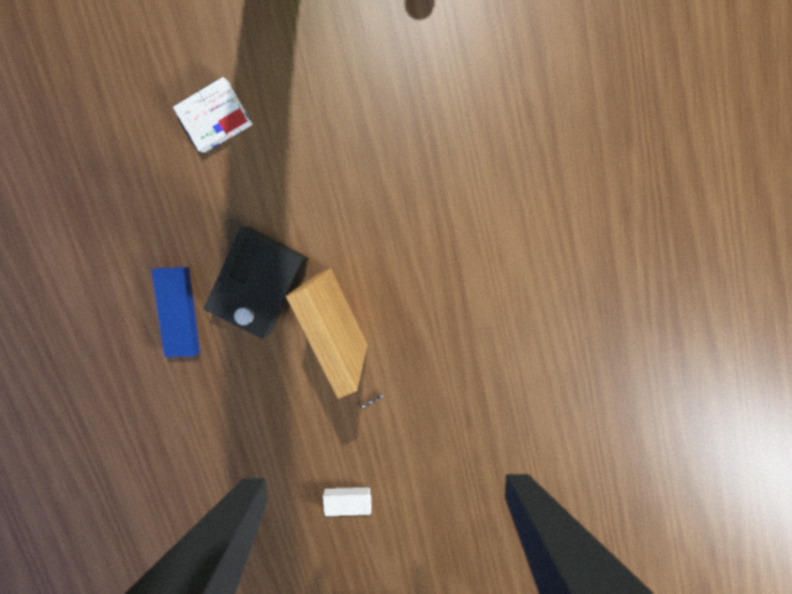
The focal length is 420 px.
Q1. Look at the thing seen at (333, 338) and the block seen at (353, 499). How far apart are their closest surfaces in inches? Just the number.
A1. 6.1

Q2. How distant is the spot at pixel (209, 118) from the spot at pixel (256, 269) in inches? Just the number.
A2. 5.4

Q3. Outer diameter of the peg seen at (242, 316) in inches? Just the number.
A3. 0.6

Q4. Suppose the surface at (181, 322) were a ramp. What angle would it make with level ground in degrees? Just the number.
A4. 0

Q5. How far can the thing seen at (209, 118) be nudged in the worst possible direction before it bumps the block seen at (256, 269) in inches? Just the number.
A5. 3.0

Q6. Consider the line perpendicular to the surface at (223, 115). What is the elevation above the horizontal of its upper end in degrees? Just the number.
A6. 90

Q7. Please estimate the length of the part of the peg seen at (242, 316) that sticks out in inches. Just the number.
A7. 0.3

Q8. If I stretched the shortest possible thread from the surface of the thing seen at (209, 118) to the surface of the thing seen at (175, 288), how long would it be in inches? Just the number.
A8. 4.3

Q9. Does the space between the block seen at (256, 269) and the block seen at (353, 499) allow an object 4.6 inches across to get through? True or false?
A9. True.

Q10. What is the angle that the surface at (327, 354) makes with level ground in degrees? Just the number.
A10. 0

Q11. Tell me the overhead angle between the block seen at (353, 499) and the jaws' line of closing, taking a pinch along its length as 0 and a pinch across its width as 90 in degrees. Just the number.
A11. 2

